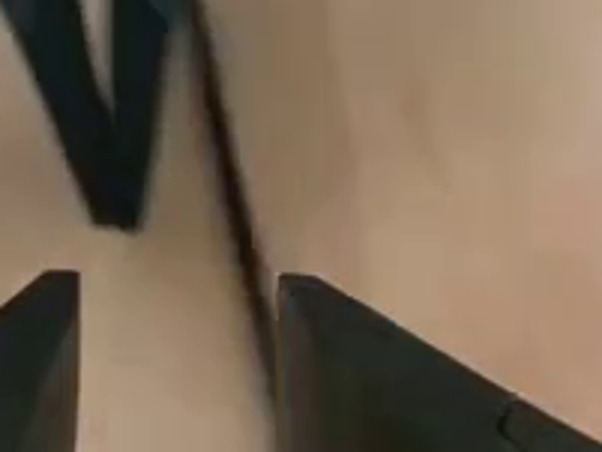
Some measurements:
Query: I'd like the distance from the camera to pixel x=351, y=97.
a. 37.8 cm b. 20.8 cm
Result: b
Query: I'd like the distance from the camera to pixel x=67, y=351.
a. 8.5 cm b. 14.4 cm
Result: a
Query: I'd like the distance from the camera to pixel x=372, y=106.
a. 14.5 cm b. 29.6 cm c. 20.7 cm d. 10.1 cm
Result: c
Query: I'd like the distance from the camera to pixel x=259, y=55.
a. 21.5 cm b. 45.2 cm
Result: a
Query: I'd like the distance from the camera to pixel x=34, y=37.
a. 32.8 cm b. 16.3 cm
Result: b
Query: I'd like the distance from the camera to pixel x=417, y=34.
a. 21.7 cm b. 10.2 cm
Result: a
